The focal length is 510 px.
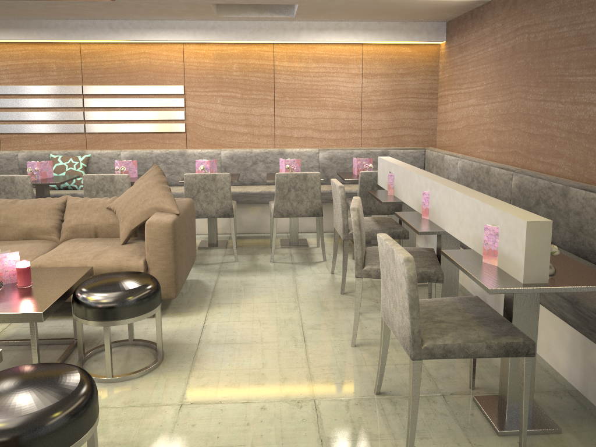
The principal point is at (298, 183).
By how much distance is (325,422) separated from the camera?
2.12m

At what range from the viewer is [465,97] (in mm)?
4939

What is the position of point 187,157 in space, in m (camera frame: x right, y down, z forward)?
(-1.18, -0.27, 5.48)

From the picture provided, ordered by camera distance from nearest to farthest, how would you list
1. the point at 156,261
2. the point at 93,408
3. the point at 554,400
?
the point at 93,408 < the point at 554,400 < the point at 156,261

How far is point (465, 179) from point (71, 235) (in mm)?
3183

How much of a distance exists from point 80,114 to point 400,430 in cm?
473

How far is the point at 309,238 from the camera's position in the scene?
5137mm

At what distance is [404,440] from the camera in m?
2.01

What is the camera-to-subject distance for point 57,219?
3562mm

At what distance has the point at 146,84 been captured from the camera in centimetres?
552

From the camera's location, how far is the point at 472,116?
4.78 m

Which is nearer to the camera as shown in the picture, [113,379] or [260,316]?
[113,379]

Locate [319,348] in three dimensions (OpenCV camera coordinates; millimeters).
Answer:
(118, 894, 2773)

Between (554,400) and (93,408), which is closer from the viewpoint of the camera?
(93,408)

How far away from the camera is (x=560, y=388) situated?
2374 mm

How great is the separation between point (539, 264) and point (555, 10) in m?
2.25

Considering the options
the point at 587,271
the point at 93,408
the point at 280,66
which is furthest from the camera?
the point at 280,66

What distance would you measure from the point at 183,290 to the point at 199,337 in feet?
2.66

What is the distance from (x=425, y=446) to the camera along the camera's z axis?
77.5 inches

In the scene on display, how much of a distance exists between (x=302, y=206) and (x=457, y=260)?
2241 mm

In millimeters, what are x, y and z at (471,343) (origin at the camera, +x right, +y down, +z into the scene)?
(630, 582, 1865)

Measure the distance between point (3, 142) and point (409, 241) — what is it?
4426 mm
